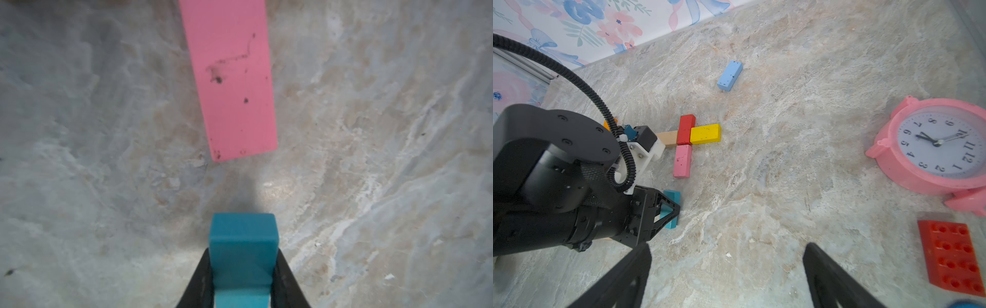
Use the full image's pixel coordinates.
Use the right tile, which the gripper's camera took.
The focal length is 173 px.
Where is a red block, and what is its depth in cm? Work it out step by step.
Position in the image: (686, 129)
Endpoints: (683, 144), (688, 114)
Size in the image = sqrt((688 - 683)^2 + (144 - 114)^2) = 30 px
True size ≈ 6.3 cm
Distance from the camera = focal length * true size / size in the image = 173 * 6.3 / 30 = 36.3 cm
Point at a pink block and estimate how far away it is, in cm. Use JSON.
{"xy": [682, 160], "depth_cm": 34.0}
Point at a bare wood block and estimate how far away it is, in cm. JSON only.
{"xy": [668, 138], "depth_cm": 37.0}
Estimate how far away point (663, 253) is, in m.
0.307
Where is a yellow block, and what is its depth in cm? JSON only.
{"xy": [705, 133], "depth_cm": 34.3}
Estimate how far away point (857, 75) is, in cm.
30.0
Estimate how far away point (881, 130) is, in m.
0.247
